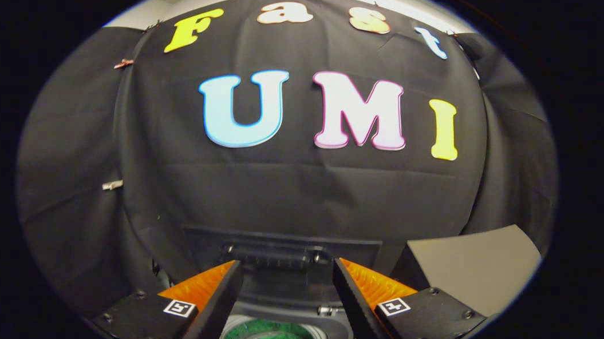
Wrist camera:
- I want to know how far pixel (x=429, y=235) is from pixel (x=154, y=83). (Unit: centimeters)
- I'd say 153.5 centimeters.
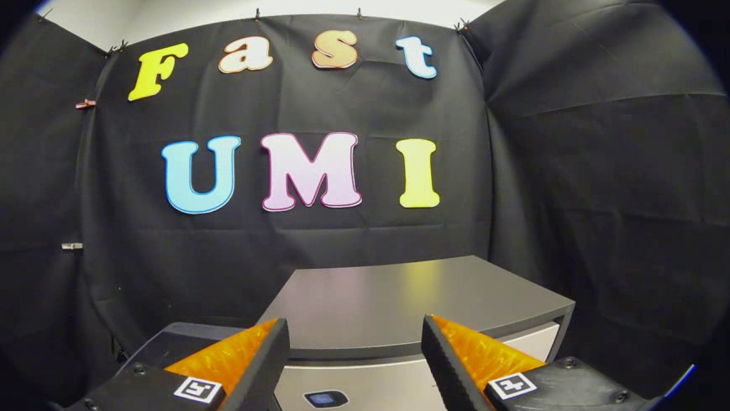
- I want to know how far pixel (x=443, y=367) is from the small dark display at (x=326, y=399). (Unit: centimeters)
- I'd say 23.4 centimeters.
